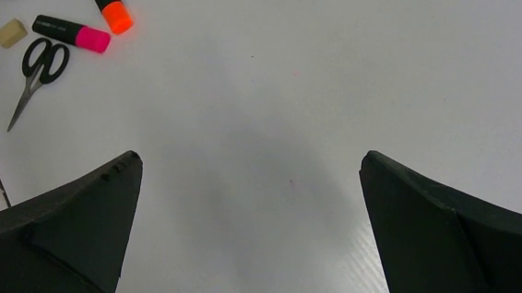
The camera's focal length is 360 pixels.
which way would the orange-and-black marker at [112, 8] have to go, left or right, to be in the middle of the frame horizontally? right
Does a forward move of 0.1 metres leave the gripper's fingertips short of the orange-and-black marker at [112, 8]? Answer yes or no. yes
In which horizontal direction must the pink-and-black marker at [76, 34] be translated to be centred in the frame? right
